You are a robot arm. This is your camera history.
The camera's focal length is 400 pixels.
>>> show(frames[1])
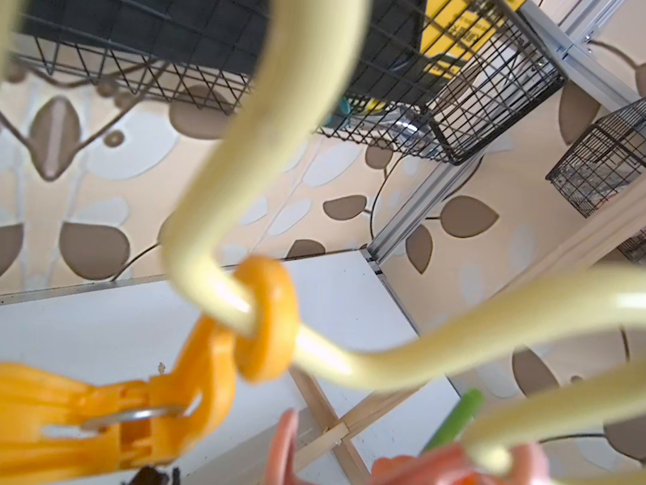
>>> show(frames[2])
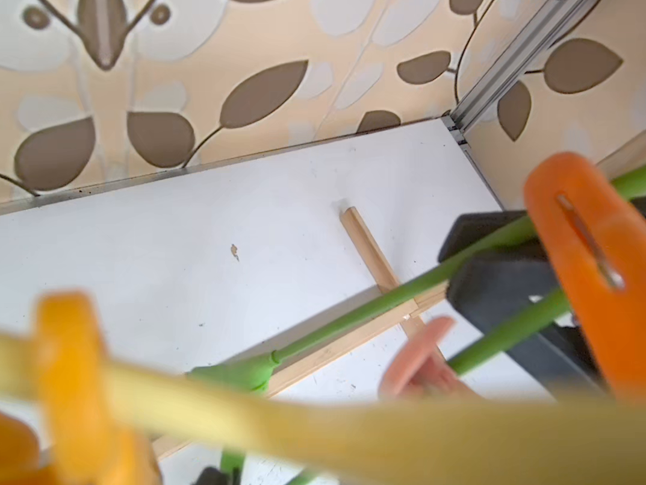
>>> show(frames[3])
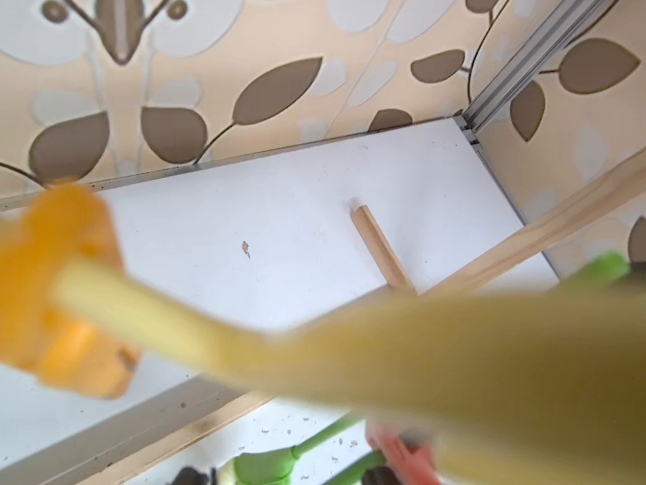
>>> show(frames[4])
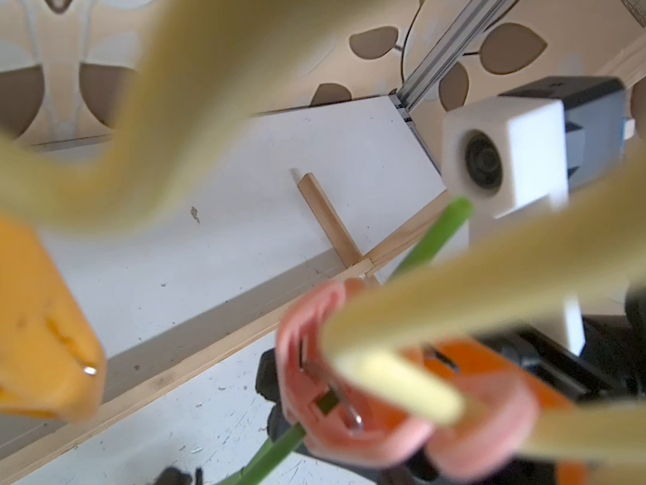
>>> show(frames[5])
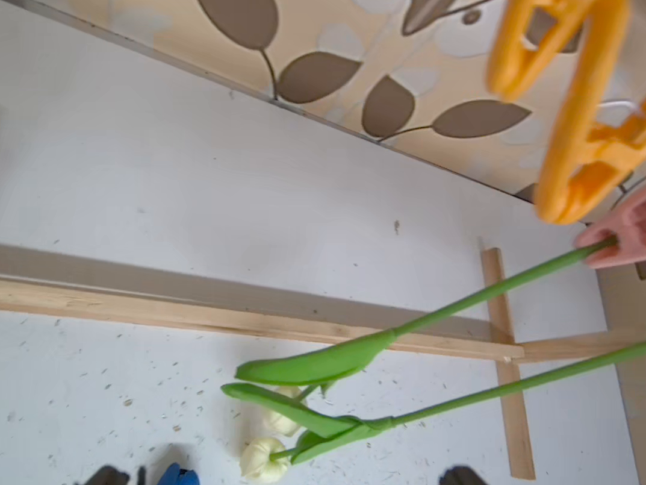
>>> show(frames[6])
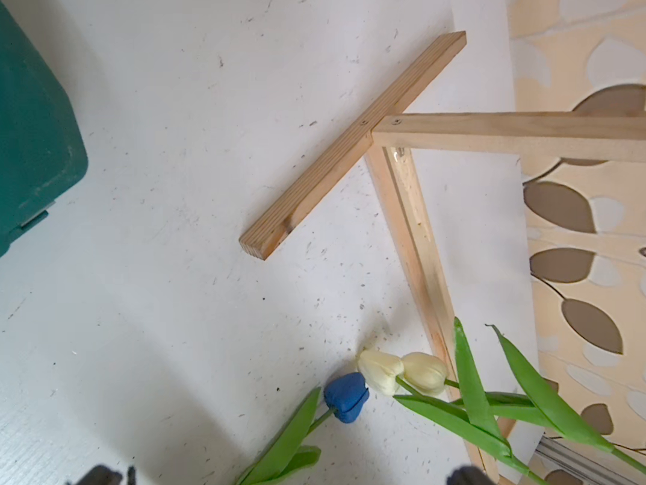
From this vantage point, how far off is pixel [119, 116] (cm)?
20.9 cm

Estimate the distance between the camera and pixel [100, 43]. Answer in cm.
19.7 cm

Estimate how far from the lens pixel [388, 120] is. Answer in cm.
31.8 cm

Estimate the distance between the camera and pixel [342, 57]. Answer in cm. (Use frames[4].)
59.4 cm

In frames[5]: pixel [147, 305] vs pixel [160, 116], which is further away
Pixel [160, 116]

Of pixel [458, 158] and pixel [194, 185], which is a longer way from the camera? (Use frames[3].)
Pixel [458, 158]

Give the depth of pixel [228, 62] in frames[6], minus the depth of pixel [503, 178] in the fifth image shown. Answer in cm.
-41.3 cm

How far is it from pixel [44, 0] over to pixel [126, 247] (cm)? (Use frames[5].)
25.6 cm

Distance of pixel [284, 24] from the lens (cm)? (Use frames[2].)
39.4 cm

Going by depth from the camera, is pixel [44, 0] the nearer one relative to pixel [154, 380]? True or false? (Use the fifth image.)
False

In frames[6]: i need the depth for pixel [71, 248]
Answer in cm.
20.4 cm

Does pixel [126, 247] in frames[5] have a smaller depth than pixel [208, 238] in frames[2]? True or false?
True

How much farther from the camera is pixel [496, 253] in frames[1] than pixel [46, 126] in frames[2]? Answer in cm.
35.8 cm

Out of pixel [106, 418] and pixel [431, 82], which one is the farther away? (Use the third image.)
Pixel [431, 82]

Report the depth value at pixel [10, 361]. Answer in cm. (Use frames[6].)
19.2 cm

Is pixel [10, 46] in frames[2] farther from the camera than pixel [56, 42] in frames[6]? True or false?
True

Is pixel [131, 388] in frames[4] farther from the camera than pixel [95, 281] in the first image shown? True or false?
False

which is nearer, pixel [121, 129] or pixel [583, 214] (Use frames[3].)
Pixel [583, 214]

